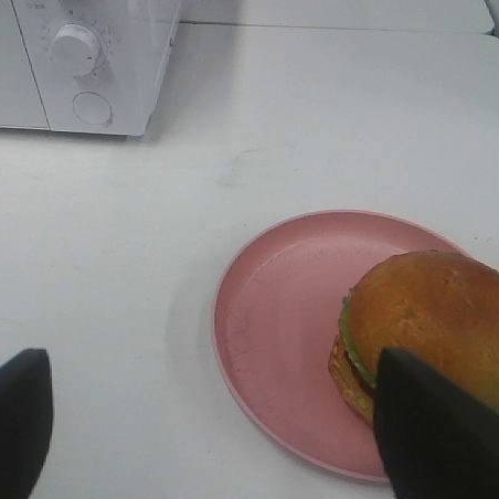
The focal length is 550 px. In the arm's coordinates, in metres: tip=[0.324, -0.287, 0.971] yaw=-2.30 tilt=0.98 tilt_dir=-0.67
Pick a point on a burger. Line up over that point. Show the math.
Burger: at (439, 320)
Going straight down, the gripper lands: below the image
Gap right in the image: about 0.107 m
Gap up in the image: about 0.085 m
Image right, in the arm's axes = (cos(yaw), sin(yaw)) = (cos(-2.30), sin(-2.30)) = (-0.666, -0.746)
Image up, in the arm's axes = (-sin(yaw), cos(yaw)) = (0.746, -0.666)
Move = gap right * image right + gap up * image up = 0.107 * (-0.666, -0.746) + 0.085 * (0.746, -0.666) = (-0.008, -0.136) m
Goal = tip + move = (0.324, -0.287) + (-0.008, -0.136) = (0.316, -0.423) m
Distance to move = sqrt((-0.008)^2 + (-0.136)^2) = 0.136 m
Lined up already (within 0.02 m)? 0.136 >= 0.02, so no
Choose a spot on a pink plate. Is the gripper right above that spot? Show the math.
Pink plate: at (276, 320)
Going straight down, the gripper lands: below the image
Gap right in the image: about 0.034 m
Gap up in the image: about 0.144 m
Image right, in the arm's axes = (cos(yaw), sin(yaw)) = (cos(-2.30), sin(-2.30)) = (-0.666, -0.746)
Image up, in the arm's axes = (-sin(yaw), cos(yaw)) = (0.746, -0.666)
Move = gap right * image right + gap up * image up = 0.034 * (-0.666, -0.746) + 0.144 * (0.746, -0.666) = (0.085, -0.121) m
Goal = tip + move = (0.324, -0.287) + (0.085, -0.121) = (0.409, -0.408) m
Distance to move = sqrt(0.085^2 + (-0.121)^2) = 0.148 m
Lined up (within 0.02 m)? 0.148 >= 0.02, so no
